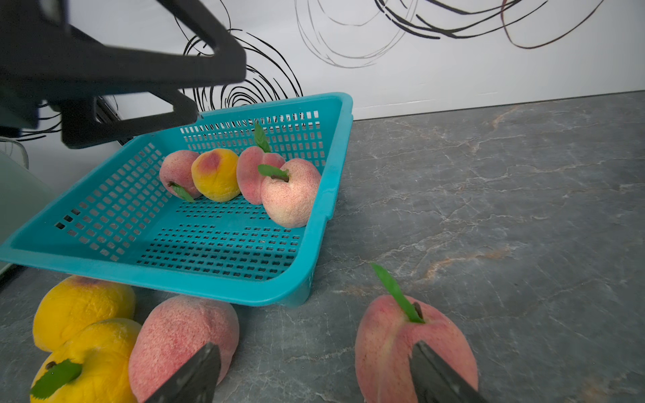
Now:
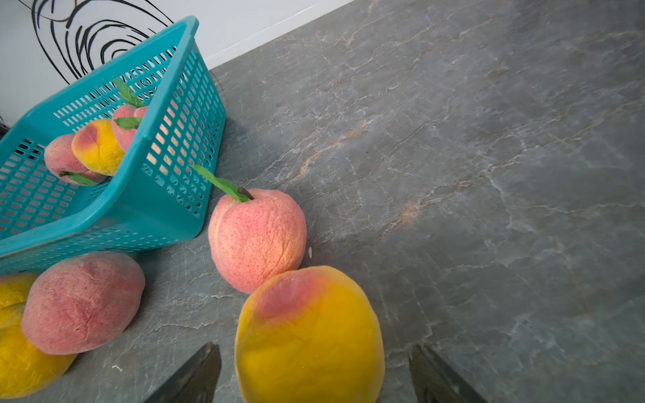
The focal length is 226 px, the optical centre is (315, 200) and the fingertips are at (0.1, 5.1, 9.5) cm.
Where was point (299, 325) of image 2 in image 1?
out of view
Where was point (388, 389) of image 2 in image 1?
out of view
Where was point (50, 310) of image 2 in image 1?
[168, 359]
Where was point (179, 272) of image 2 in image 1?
[275, 341]
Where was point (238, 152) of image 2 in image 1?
[348, 223]
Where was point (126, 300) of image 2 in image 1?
[225, 362]
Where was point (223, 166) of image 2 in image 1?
[330, 232]
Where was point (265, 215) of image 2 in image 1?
[457, 357]
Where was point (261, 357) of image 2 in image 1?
out of view
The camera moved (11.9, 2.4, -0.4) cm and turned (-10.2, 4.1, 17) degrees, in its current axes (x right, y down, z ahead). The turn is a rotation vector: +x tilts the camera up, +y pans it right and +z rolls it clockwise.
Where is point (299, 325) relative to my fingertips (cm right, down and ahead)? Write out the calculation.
Match in image 1: out of view, so can't triangulate
Depth ≈ 9.4 cm
Right of the camera ≈ -0.7 cm
Down from the camera ≈ 4.9 cm
From the fingertips = (right, down, depth) - fingertips = (-0.7, 4.9, 9.4) - (0.1, 5.1, 9.5) = (-0.8, -0.2, -0.1) cm
Between the fingers? yes
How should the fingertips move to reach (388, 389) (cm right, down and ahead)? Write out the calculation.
Match in image 1: out of view, so can't triangulate
Depth ≈ 13.4 cm
Right of the camera ≈ 4.4 cm
Down from the camera ≈ 10.5 cm
From the fingertips = (right, down, depth) - fingertips = (4.4, 10.5, 13.4) - (0.1, 5.1, 9.5) = (4.3, 5.4, 3.9) cm
Between the fingers? no
